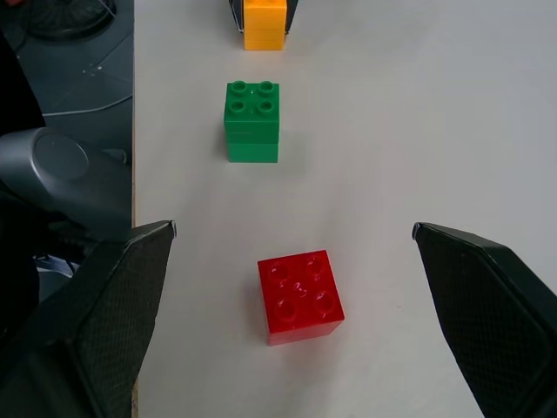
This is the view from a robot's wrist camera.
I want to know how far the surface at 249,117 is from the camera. 18.6 cm.
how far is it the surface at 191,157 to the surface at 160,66 9.8 cm.
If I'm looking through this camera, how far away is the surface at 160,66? 26.8 cm.
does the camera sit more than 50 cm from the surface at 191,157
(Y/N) N.
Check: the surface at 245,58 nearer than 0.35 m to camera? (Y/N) Y.
